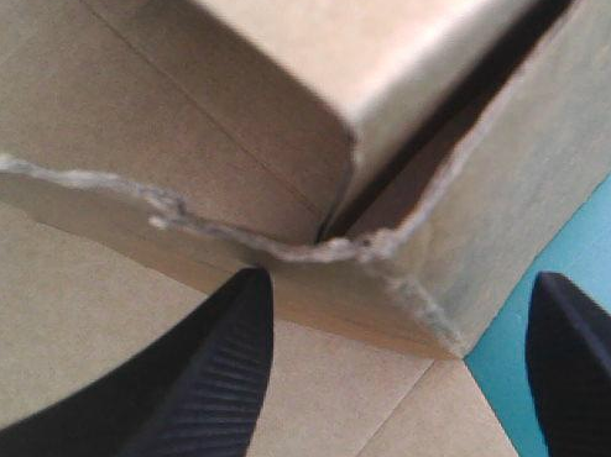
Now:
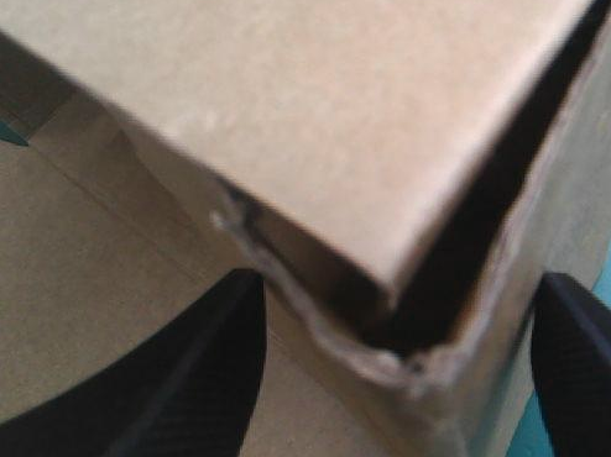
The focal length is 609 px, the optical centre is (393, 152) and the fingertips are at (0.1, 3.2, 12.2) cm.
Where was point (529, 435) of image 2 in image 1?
[522, 302]
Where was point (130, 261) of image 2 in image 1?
[170, 113]
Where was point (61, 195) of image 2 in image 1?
[103, 44]
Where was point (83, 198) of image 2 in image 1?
[125, 49]
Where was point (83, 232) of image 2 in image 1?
[125, 81]
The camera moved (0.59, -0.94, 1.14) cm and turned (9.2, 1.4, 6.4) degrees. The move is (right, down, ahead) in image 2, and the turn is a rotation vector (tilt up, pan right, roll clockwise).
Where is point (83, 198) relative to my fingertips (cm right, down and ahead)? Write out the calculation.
Match in image 1: (125, 49)
Lens distortion: small
Without the rotation = (125, 49) rotated by (-9.2, -1.4, -6.4) degrees = (105, 178)
Shift in x = 105 - 83 = 22 px
Pixels from centre = 105 - 393 = -288 px
Depth = (focal length * move right - pixels from centre * move ahead) / shift = (609 * 0.59 - (-288) * 1.14) / 22 = (359.31 - (-328.32)) / 22 = 687.63 / 22 = 31.3 cm
Right of the camera ≈ -15.8 cm
Down from the camera ≈ 2.3 cm
From the fingertips = (right, down, depth) - fingertips = (-15.8, 2.3, 31.3) - (0.1, 3.2, 12.2) = (-15.9, -0.9, 19.1) cm
Would the fingertips close on that exact spot? no
